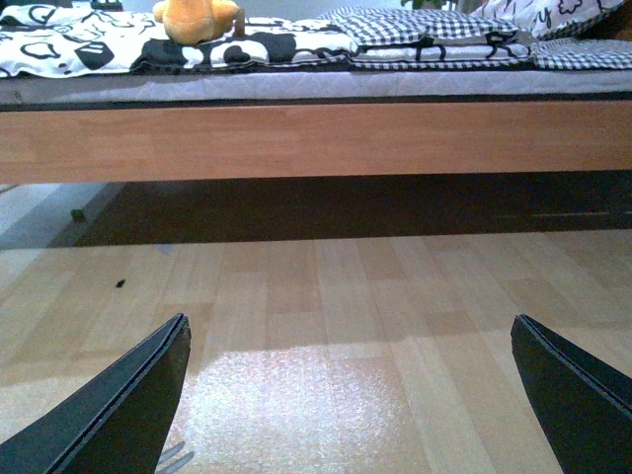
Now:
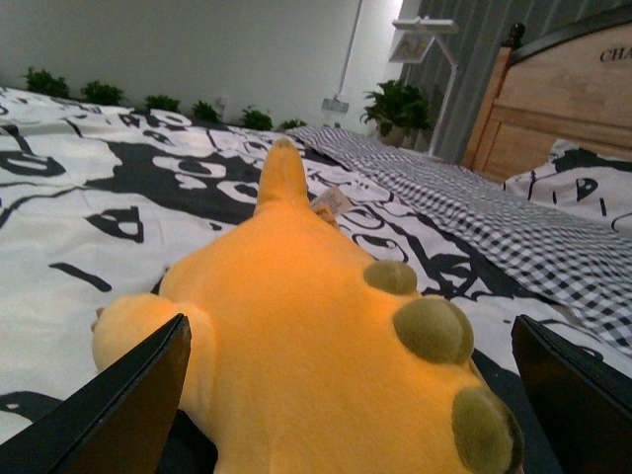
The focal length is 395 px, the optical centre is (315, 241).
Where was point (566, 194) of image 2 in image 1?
out of view
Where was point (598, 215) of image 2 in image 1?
out of view
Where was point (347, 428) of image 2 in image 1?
out of view
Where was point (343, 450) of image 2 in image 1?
out of view
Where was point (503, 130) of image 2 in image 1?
out of view
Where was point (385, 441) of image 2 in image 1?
out of view
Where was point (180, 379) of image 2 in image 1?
on the gripper
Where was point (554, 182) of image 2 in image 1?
out of view
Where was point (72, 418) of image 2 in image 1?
on the gripper
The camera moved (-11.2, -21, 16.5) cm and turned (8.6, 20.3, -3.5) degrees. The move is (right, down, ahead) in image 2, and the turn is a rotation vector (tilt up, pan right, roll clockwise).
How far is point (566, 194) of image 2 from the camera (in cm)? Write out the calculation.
Same point in image 1: out of view, so can't triangulate
Estimated depth ≈ 113.6 cm
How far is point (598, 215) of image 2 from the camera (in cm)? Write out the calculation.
Same point in image 1: out of view, so can't triangulate
Estimated depth ≈ 103.3 cm
